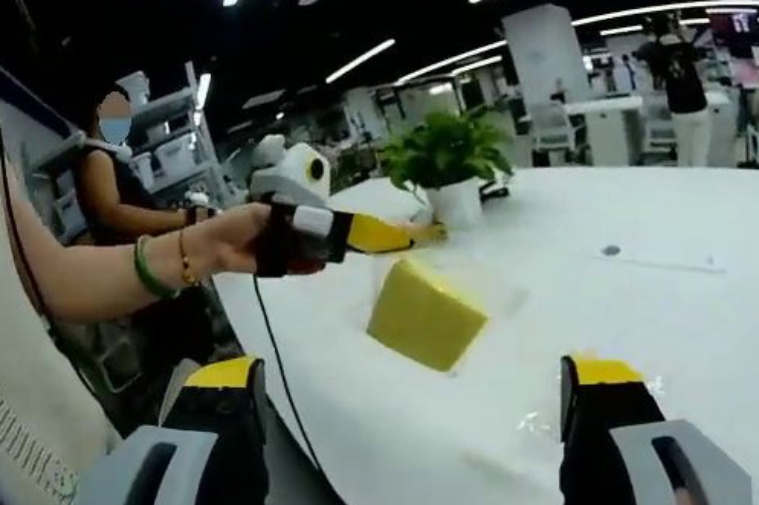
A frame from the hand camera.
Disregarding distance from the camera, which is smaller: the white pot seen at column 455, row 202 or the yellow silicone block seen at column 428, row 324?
the yellow silicone block
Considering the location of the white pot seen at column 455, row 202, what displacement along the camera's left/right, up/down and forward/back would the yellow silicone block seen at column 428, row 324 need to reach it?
right: 104 mm, then up: 129 mm, then forward: 607 mm
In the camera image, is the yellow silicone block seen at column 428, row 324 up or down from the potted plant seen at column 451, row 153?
down
